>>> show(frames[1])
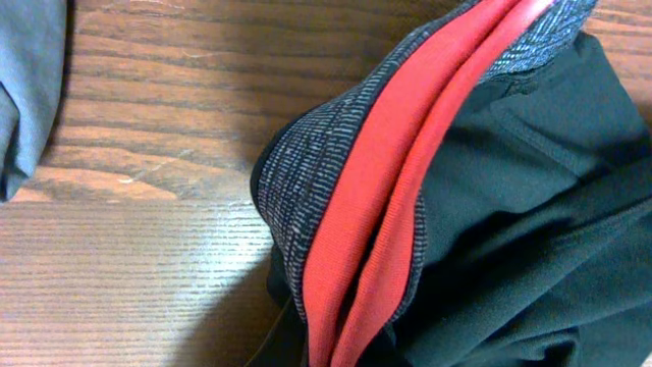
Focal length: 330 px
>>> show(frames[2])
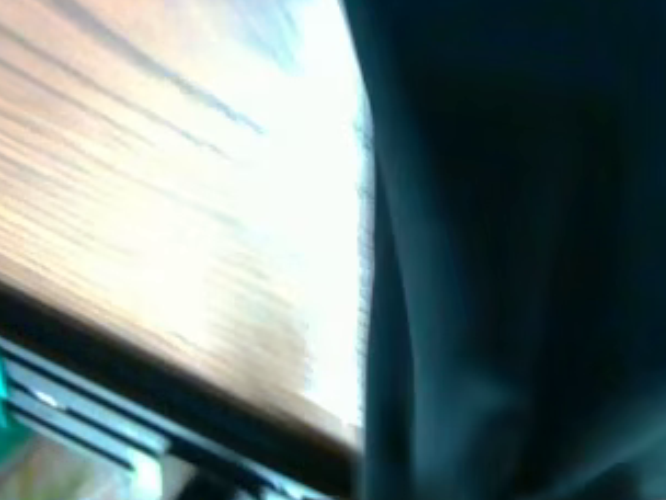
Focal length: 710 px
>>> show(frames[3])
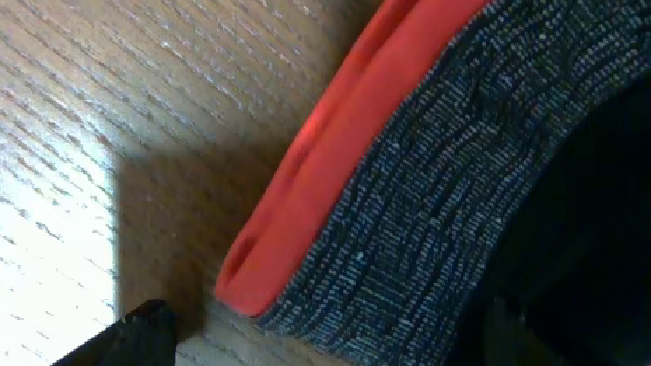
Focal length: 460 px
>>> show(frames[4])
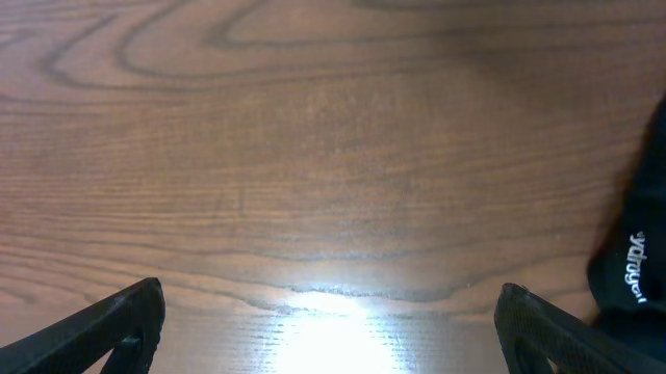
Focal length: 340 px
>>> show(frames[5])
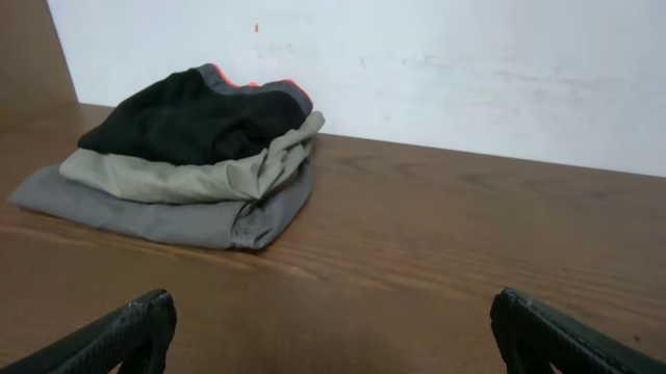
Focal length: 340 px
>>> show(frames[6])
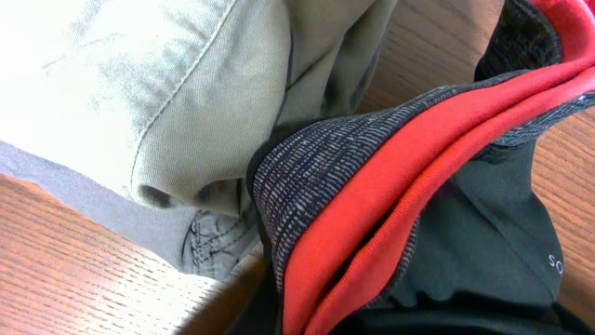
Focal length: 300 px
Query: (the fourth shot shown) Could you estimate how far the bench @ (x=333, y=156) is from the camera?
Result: Roughly 27.5 cm.
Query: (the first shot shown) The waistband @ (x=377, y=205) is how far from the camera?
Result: Roughly 6.7 cm.
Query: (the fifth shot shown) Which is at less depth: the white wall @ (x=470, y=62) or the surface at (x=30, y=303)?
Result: The surface at (x=30, y=303).
